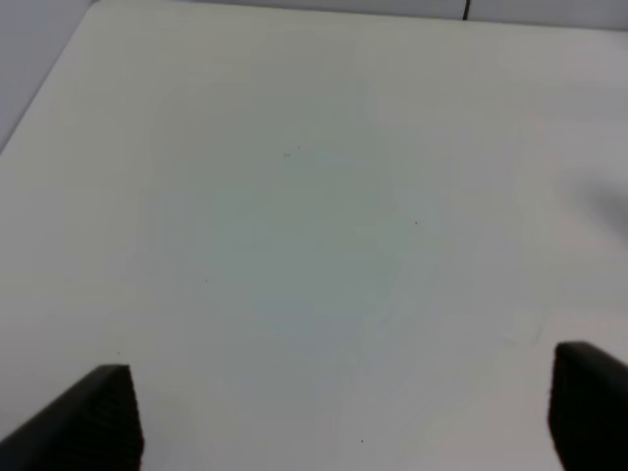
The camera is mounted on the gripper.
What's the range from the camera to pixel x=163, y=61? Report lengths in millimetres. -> 594
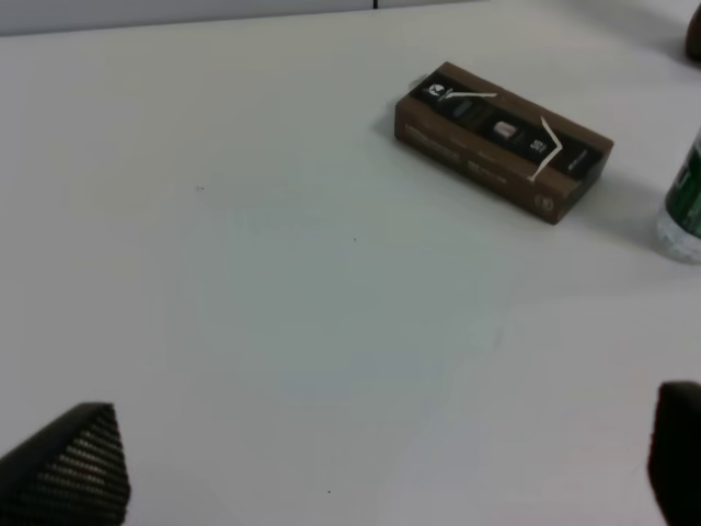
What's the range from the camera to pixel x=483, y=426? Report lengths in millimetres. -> 384
